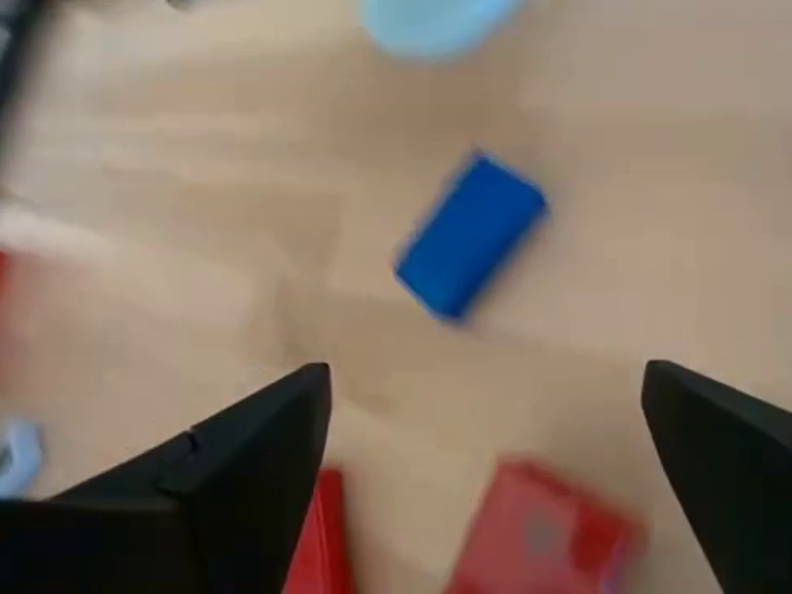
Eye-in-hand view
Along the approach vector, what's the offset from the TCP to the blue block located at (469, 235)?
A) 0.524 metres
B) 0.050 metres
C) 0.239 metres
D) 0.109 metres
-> D
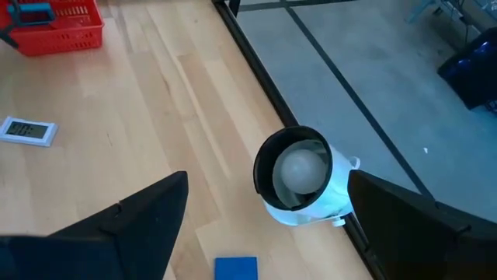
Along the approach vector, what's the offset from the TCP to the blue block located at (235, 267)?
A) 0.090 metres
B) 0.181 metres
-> B
